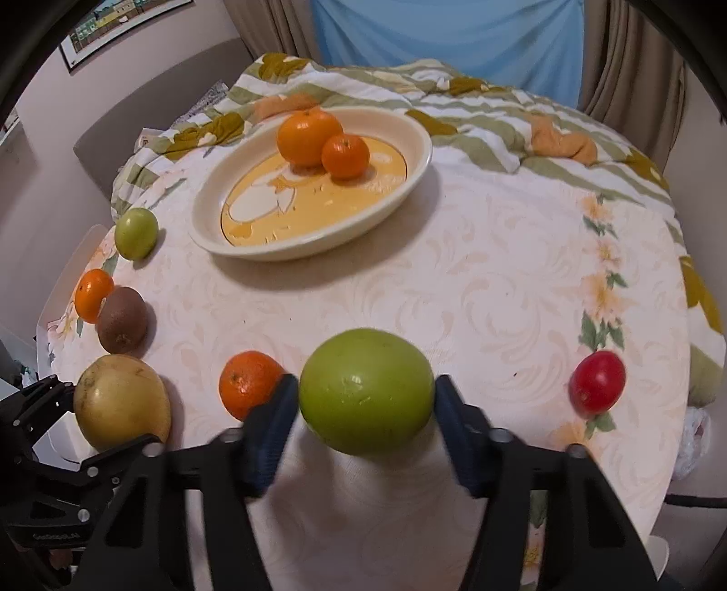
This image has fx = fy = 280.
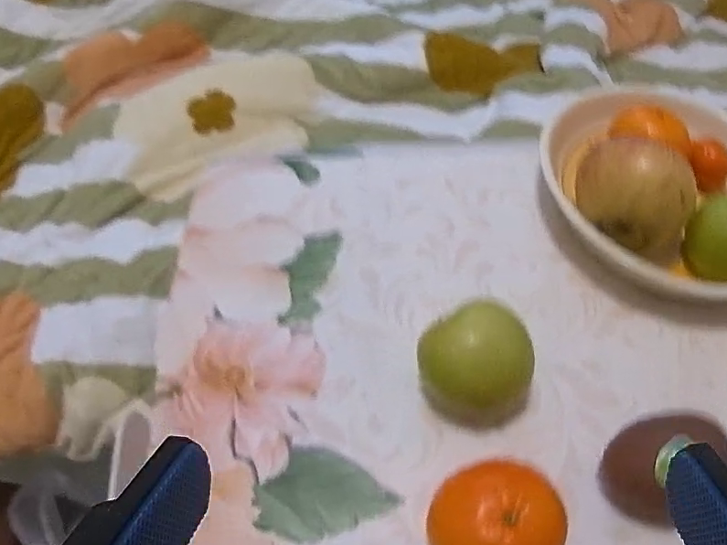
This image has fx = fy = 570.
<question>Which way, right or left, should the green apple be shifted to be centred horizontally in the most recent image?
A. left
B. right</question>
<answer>A</answer>
